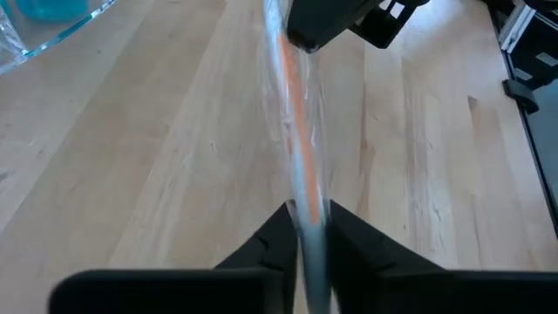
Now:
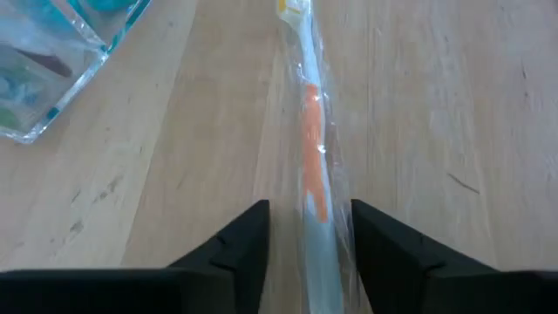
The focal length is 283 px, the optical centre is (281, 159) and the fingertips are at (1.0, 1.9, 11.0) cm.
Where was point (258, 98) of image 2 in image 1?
[157, 137]
